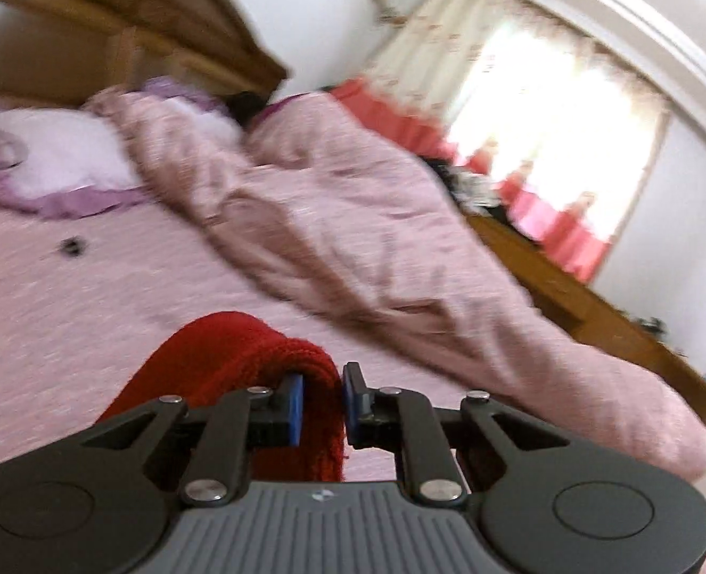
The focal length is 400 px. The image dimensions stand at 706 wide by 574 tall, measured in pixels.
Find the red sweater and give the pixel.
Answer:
(240,360)

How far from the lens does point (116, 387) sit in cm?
30.7

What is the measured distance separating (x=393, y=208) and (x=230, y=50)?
1048mm

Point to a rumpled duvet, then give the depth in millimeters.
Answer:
(378, 232), 779 millimeters

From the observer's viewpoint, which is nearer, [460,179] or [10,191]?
[10,191]

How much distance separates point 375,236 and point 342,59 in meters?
2.26

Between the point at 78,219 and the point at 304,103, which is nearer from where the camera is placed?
the point at 78,219

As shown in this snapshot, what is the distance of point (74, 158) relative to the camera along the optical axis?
571mm

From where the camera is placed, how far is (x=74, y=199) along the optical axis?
526mm

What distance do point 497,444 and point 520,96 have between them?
2989mm

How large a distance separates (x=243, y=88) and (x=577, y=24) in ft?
7.86

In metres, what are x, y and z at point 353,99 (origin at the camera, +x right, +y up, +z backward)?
(0.016, 1.237, -2.441)

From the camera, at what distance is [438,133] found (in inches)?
100.44

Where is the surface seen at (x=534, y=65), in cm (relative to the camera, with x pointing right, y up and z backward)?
(134.7, 158.4, -235.4)

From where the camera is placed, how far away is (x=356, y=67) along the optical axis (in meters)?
2.53

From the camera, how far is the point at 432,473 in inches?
2.62

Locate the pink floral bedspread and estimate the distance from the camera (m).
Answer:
(32, 318), 0.298 m

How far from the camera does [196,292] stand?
0.54m

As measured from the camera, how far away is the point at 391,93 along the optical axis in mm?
2496

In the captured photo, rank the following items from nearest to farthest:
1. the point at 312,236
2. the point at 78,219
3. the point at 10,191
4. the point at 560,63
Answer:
the point at 10,191 → the point at 78,219 → the point at 312,236 → the point at 560,63
